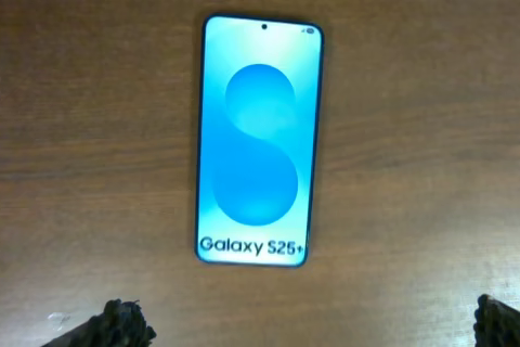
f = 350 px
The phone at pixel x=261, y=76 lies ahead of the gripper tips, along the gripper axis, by 17 cm.
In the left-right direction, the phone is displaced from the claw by 3 cm to the left.
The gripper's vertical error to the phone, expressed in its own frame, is 4 cm up.
